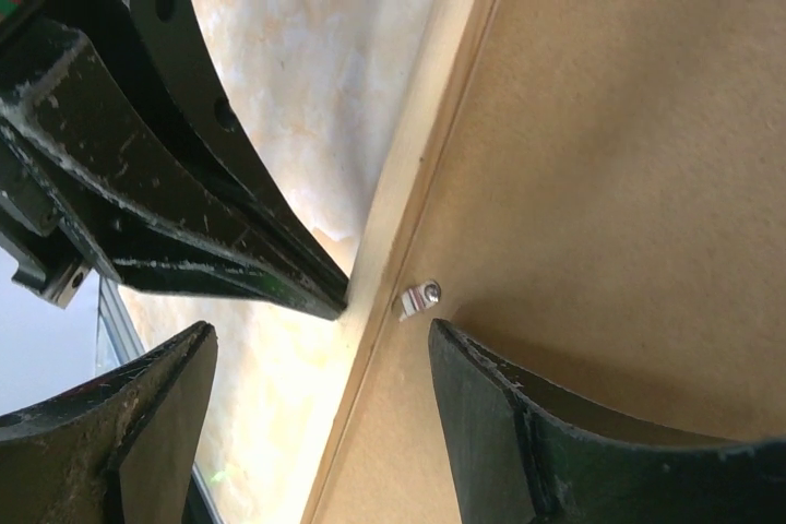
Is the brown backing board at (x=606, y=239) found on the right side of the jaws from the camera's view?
yes
